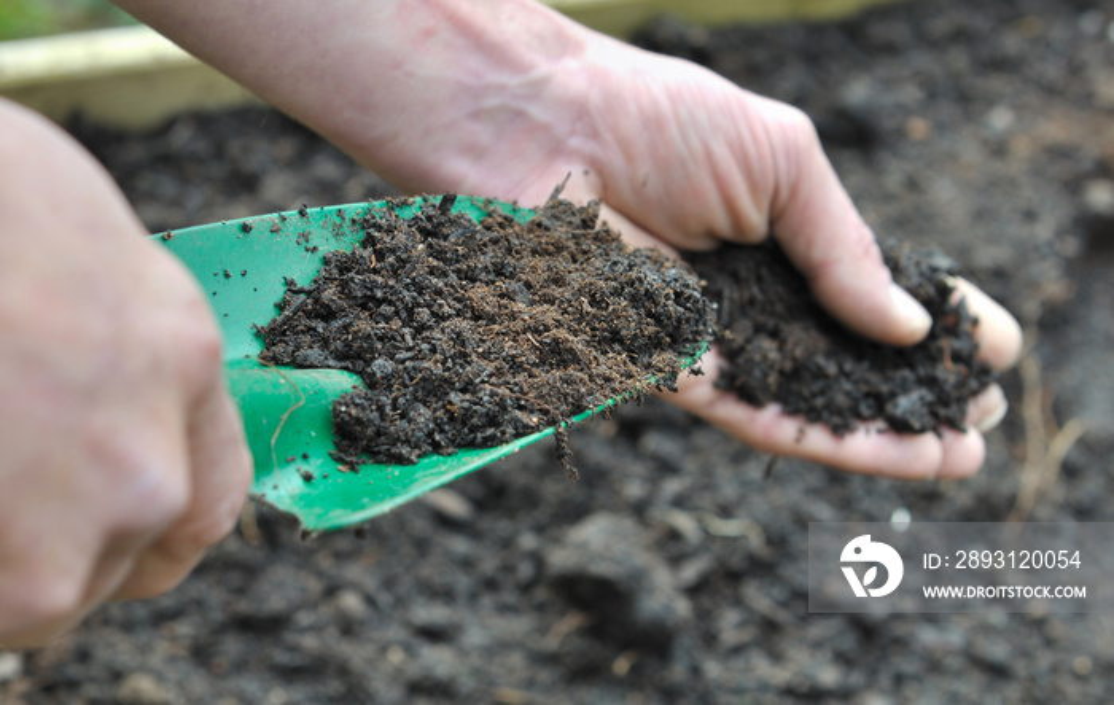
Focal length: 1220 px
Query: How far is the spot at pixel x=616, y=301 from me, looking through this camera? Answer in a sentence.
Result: It's roughly 35.2 cm from the lens.
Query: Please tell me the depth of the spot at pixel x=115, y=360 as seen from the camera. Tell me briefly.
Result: Roughly 24.1 cm.
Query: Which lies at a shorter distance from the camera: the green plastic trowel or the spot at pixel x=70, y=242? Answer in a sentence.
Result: The spot at pixel x=70, y=242 is nearer.
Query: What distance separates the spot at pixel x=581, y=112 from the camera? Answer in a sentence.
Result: I'd say 42.9 cm.
